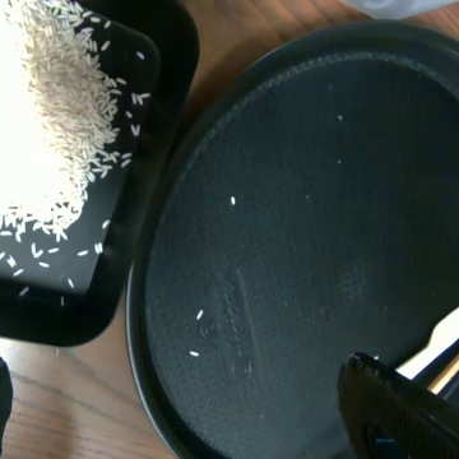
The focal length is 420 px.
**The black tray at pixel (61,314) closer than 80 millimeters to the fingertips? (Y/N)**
N

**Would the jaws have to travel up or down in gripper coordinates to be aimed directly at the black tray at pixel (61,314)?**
down

